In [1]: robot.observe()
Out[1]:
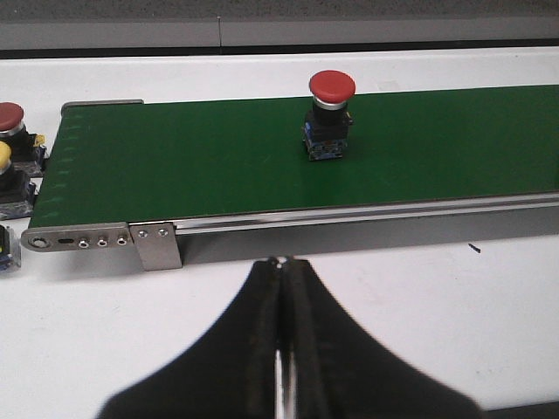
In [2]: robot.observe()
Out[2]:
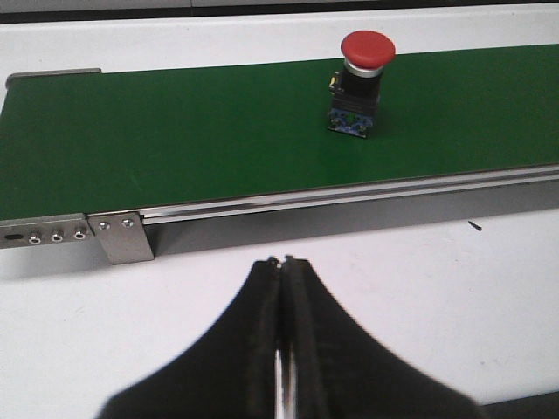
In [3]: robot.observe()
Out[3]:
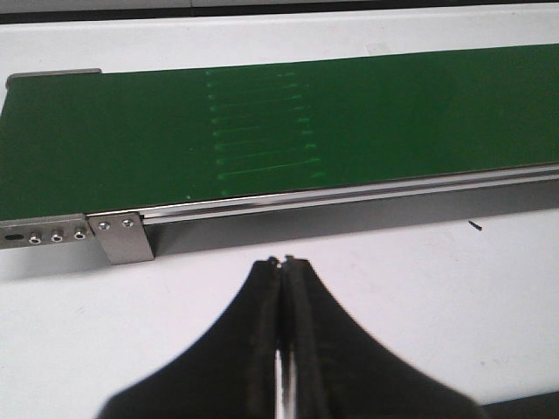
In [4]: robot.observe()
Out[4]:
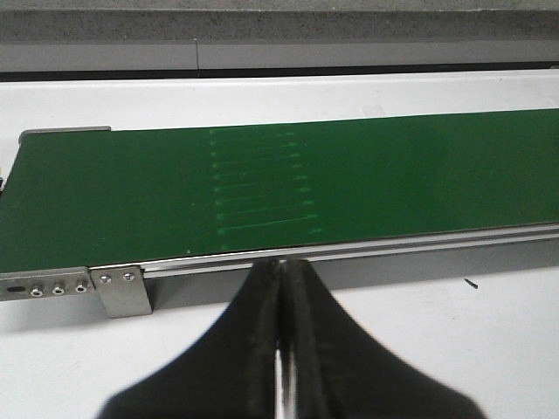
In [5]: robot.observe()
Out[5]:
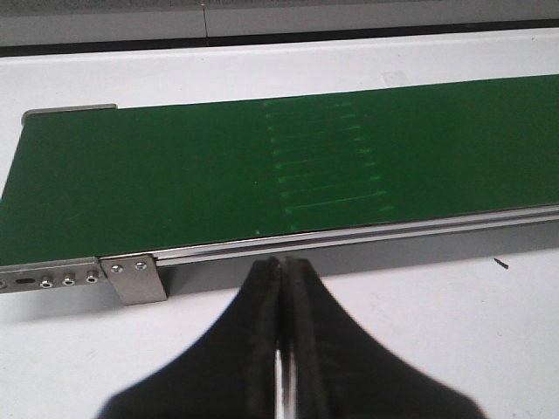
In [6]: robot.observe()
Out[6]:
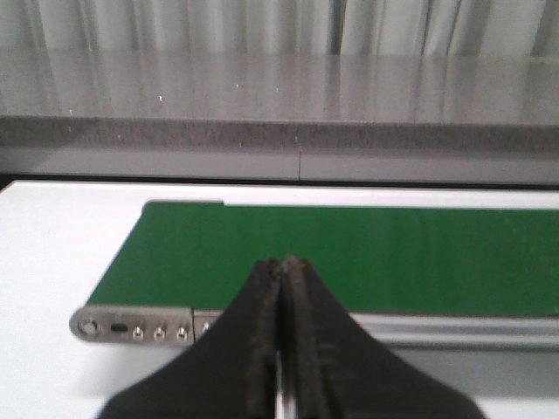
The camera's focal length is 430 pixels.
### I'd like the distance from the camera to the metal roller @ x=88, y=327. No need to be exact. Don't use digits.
twenty-nine centimetres

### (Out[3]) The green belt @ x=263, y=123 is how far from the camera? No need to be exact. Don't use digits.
thirty-six centimetres

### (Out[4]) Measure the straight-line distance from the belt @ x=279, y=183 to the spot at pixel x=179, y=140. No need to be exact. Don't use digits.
eleven centimetres

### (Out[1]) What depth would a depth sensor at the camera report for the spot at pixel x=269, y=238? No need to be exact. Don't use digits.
forty-three centimetres

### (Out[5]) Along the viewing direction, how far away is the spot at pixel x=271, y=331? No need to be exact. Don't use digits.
eight centimetres

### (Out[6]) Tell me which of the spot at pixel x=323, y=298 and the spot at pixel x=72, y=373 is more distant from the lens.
the spot at pixel x=72, y=373

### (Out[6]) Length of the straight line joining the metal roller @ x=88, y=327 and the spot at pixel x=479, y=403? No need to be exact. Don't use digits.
twenty-eight centimetres

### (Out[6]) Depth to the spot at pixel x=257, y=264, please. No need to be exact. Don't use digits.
eleven centimetres

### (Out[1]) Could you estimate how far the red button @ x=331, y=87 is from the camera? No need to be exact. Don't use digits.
thirty-five centimetres

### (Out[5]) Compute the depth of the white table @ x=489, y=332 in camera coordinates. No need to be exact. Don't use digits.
thirty-four centimetres

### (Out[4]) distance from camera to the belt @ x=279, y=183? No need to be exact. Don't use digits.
thirty-eight centimetres

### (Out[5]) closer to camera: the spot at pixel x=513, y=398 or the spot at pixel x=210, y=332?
the spot at pixel x=210, y=332

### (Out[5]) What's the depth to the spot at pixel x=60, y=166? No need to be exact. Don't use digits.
thirty-four centimetres

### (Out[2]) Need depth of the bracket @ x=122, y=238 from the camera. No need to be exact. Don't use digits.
thirty-two centimetres

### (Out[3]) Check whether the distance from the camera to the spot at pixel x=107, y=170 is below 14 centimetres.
no

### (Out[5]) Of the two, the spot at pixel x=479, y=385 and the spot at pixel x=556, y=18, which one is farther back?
the spot at pixel x=556, y=18

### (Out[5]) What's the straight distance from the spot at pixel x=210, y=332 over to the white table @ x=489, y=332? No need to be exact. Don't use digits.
thirty-three centimetres

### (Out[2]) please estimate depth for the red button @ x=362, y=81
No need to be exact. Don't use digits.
thirty-two centimetres

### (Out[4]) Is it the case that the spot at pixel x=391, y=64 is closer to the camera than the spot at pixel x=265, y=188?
no

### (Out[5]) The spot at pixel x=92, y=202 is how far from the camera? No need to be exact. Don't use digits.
thirty-two centimetres

